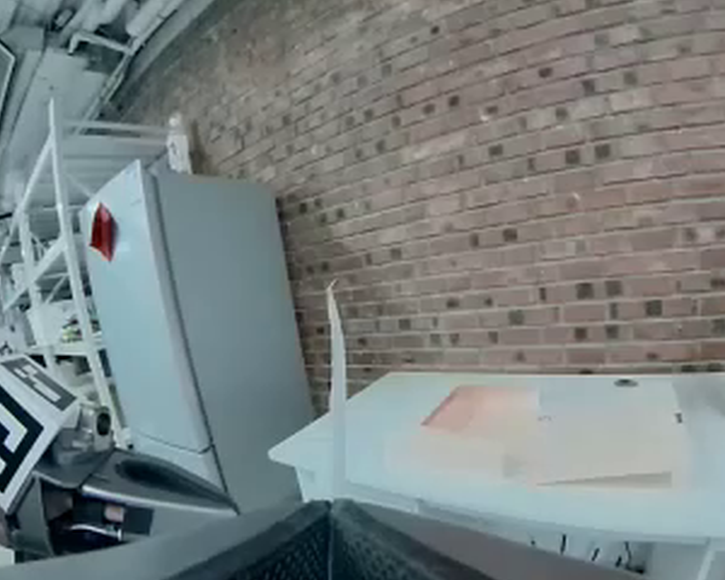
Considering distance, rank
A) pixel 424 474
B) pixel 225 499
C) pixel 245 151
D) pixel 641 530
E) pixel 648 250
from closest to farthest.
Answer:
pixel 225 499 → pixel 641 530 → pixel 424 474 → pixel 648 250 → pixel 245 151

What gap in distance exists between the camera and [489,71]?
0.966 meters

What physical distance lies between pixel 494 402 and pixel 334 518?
2.766 feet

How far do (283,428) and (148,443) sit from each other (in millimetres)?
499

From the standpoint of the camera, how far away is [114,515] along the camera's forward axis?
0.561ft

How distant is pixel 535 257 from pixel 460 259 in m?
0.220

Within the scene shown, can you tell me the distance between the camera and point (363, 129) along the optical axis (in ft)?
3.953

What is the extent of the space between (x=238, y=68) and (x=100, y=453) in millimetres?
1725

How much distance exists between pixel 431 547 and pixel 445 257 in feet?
3.555

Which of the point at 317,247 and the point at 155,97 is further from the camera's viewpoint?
the point at 155,97

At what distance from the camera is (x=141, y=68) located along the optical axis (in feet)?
6.222

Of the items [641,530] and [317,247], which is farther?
[317,247]

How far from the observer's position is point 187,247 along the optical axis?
99.6 centimetres

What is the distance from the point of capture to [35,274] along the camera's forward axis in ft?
5.234

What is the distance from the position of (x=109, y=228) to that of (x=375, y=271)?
0.879 meters

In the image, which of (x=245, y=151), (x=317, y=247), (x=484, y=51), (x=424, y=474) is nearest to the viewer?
(x=424, y=474)

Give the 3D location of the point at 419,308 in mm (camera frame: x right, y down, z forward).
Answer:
(187, 58, 1191)

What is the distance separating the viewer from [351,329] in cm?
134.2

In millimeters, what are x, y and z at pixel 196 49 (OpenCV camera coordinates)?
(-825, -1260, 1607)

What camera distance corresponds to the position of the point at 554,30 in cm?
85.0

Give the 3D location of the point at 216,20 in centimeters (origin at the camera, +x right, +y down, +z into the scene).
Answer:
(-68.8, -134.2, 150.7)

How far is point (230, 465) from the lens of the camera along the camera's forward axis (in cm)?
100.7

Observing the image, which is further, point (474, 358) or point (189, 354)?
point (474, 358)
